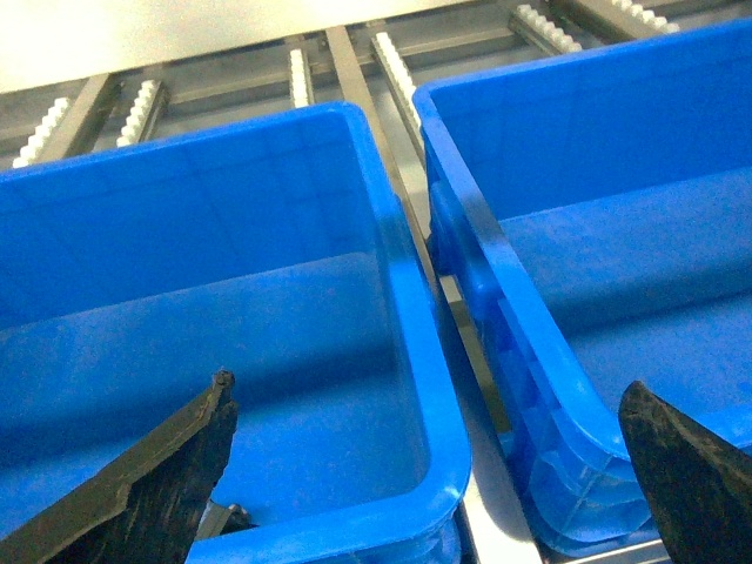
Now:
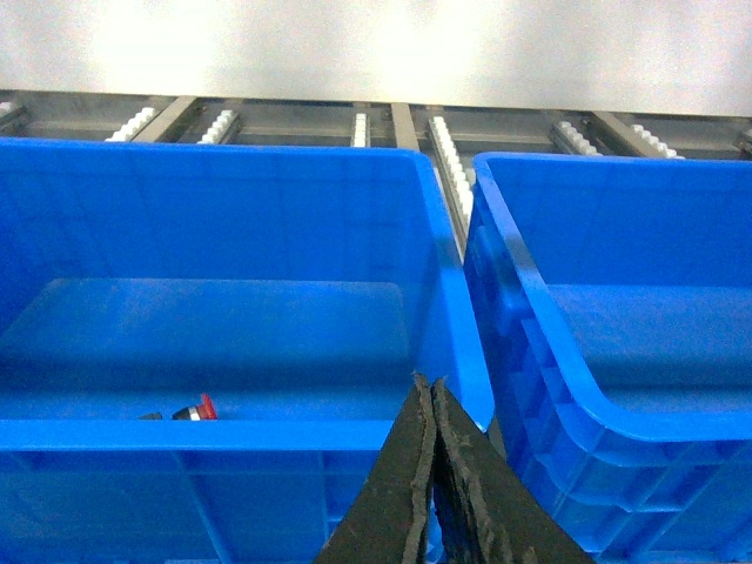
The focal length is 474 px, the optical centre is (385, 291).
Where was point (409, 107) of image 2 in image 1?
[346, 29]
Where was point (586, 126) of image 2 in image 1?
[548, 4]
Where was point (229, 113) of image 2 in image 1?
[151, 84]
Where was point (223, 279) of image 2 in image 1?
[175, 290]
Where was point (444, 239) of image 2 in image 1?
[388, 219]
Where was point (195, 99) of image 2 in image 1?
[108, 76]
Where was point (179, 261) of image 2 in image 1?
[119, 284]
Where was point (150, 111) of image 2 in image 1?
[64, 101]
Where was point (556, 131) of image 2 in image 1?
[515, 18]
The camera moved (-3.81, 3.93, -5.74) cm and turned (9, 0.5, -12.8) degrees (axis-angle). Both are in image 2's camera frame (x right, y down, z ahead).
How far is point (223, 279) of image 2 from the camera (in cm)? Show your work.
Same point in image 1: (175, 290)
Lens distortion: small
Without the rotation = (175, 290) rotated by (-9, -0.5, 12.8) degrees = (166, 317)
Shift in x = 166 - 223 = -57 px
Pixels from centre = 166 - 385 = -219 px
Depth = (focal length * move right - pixels from centre * move ahead) / shift = (474 * (-3.81) - (-219) * (-5.74)) / (-57) = (-1805.94 - 1257.06) / (-57) = -3063 / (-57) = 53.7 cm
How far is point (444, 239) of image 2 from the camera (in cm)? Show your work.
Same point in image 1: (388, 219)
Lens distortion: small
Without the rotation = (388, 219) rotated by (-9, -0.5, 12.8) degrees = (391, 295)
Shift in y = 295 - 239 = 56 px
Pixels from centre = 295 - 291 = 4 px
Depth = (focal length * move down - pixels from centre * move ahead) / shift = (474 * 3.93 - 4 * (-5.74)) / 56 = (1862.82 - (-22.96)) / 56 = 1885.78 / 56 = 33.7 cm
